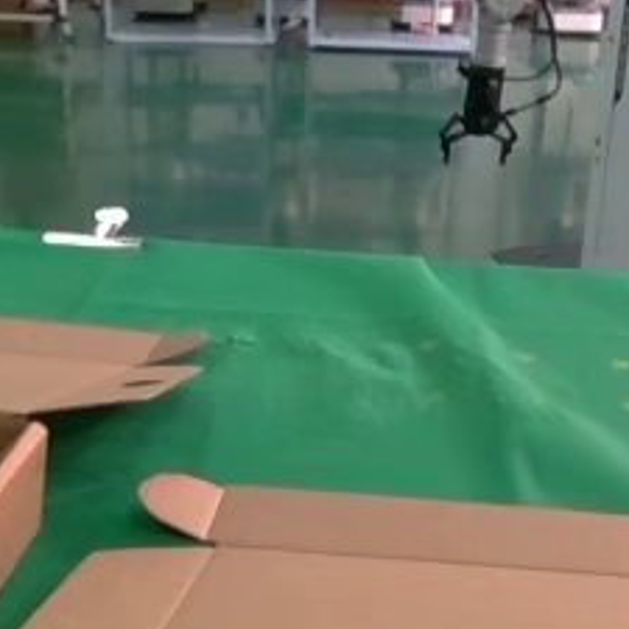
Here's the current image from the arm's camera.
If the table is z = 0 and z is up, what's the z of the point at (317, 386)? 0.0 in
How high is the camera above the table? 10.8 in
